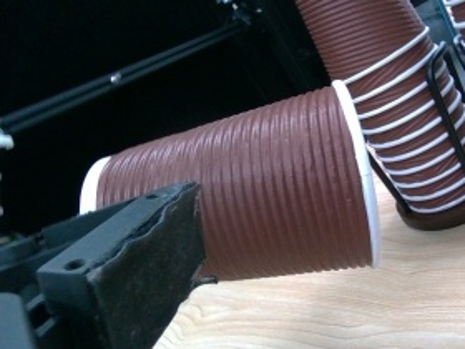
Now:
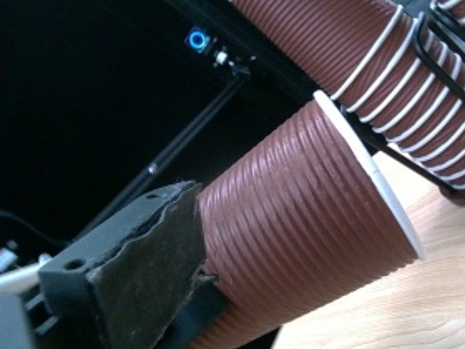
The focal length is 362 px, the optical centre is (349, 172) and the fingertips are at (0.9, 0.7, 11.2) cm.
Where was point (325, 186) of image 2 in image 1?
[317, 170]
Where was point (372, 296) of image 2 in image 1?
[300, 280]
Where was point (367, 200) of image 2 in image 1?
[351, 197]
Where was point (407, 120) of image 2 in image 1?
[394, 133]
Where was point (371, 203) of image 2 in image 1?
[352, 201]
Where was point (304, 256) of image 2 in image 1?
[273, 227]
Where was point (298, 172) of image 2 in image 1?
[296, 147]
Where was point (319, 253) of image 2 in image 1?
[288, 229]
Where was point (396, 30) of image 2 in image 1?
[416, 48]
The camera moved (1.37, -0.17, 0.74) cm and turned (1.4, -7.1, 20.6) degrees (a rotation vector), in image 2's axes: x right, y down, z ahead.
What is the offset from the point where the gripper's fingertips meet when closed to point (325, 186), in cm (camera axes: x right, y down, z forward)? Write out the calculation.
Same point in image 1: (317, 170)
Lens distortion: small
Corrected for the turn = (317, 170) rotated by (-1.4, 7.1, -20.6) degrees = (364, 182)
Disparity in x = 364 − 325 = 39 px
Pixels from centre = 364 − 349 = 15 px
Depth = (focal length × move right − pixels from centre × move ahead) ÷ disparity = (362 × 1.37 − 15 × 0.74) ÷ 39 = (495.94 − 11.1) ÷ 39 = 484.84 ÷ 39 = 12.4 cm
Right of the camera = (x − centre x) × depth ÷ focal length = (325 − 349) × 12.4 ÷ 362 = -0.8 cm
Down from the camera = (y − centre y) × depth ÷ focal length = (186 − 172) × 12.4 ÷ 362 = 0.5 cm
Offset = (right, down, depth) − fingertips = (-0.8, 0.5, 12.4) − (0.9, 0.7, 11.2) = (-1.7, -0.2, 1.2) cm
Is that point where the fingertips would close? maybe
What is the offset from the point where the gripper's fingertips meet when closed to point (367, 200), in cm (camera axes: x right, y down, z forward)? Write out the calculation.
Same point in image 1: (351, 197)
Lens distortion: small
Corrected for the turn = (351, 197) rotated by (-1.4, 7.1, -20.6) degrees = (406, 196)
Disparity in x = 406 − 367 = 39 px
Pixels from centre = 406 − 349 = 57 px
Depth = (focal length × move right − pixels from centre × move ahead) ÷ disparity = (362 × 1.37 − 57 × 0.74) ÷ 39 = (495.94 − 42.18) ÷ 39 = 453.76 ÷ 39 = 11.6 cm
Right of the camera = (x − centre x) × depth ÷ focal length = (367 − 349) × 11.6 ÷ 362 = 0.6 cm
Down from the camera = (y − centre y) × depth ÷ focal length = (200 − 172) × 11.6 ÷ 362 = 0.9 cm
Offset = (right, down, depth) − fingertips = (0.6, 0.9, 11.6) − (0.9, 0.7, 11.2) = (-0.3, 0.2, 0.4) cm
Is that point where the fingertips would close? yes
